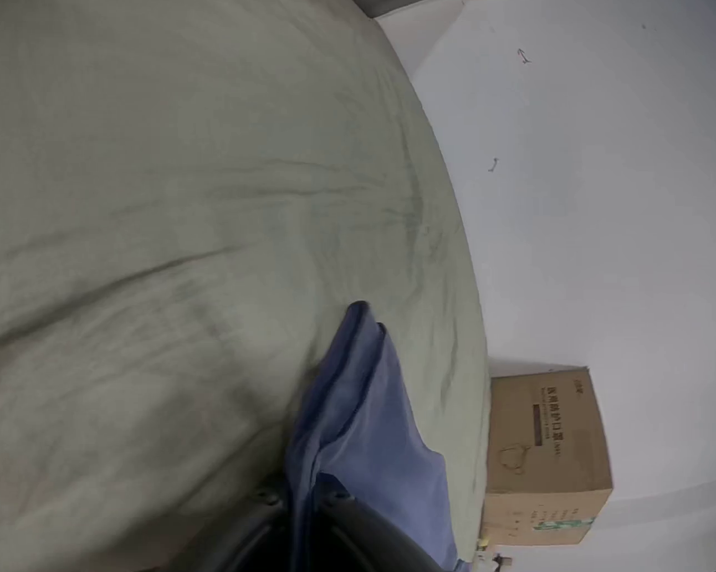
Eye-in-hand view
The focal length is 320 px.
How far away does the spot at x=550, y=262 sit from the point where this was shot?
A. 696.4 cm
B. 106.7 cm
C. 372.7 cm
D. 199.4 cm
B.
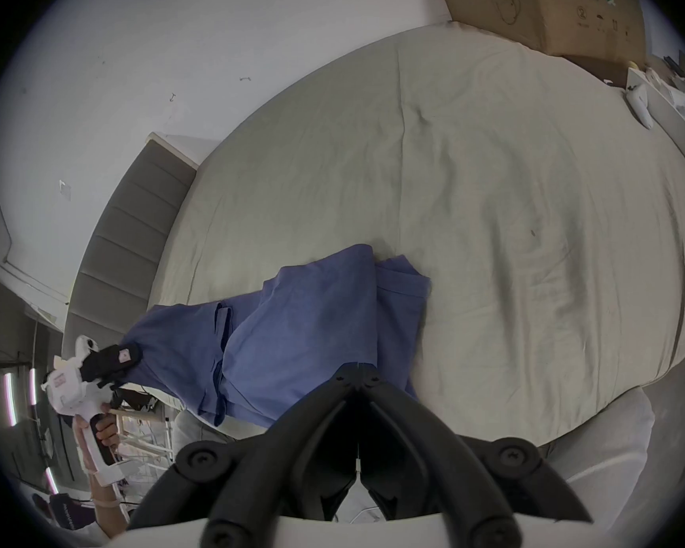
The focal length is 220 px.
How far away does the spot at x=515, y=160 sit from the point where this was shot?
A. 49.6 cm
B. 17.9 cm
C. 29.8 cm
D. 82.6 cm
B.
